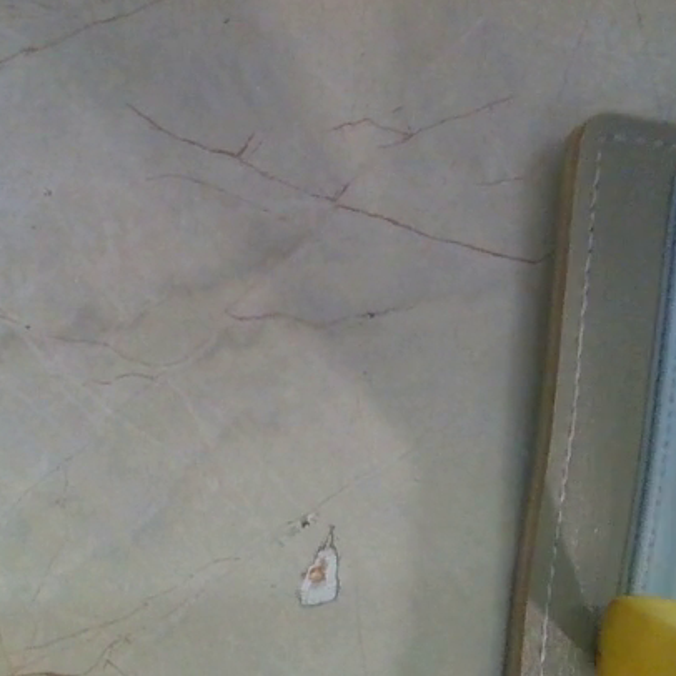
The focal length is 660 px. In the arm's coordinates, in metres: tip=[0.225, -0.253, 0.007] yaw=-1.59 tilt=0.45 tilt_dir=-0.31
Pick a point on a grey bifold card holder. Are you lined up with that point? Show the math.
Grey bifold card holder: at (668, 490)
Where the gripper would land: (270, 635)
Error right in the picture ≈ 0.055 m
Error up in the picture ≈ 0.021 m
Picture right, in the arm's axes = (cos(yaw), sin(yaw)) = (cos(-1.59), sin(-1.59)) = (-0.019, -1.000)
Picture up, in the arm's axes = (-sin(yaw), cos(yaw)) = (1.000, -0.019)
Move = error right * picture right + error up * picture up = 0.055 * (-0.019, -1.000) + 0.021 * (1.000, -0.019) = (0.020, -0.055) m
New position = tip + move = (0.225, -0.253) + (0.020, -0.055) = (0.245, -0.308) m
Length of the move = sqrt(0.020^2 + (-0.055)^2) = 0.059 m
Lined up (within 0.02 m)? 0.059 >= 0.02, so no
